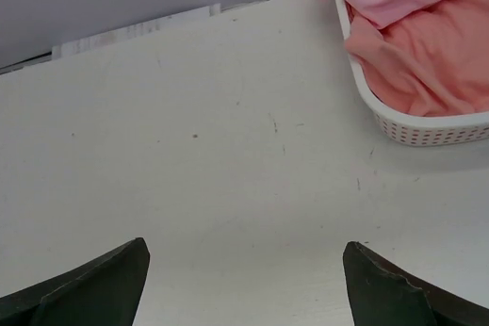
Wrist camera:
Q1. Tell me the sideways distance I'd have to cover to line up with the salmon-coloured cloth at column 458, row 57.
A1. 20.2cm to the right

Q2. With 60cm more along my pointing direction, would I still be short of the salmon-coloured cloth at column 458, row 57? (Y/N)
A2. N

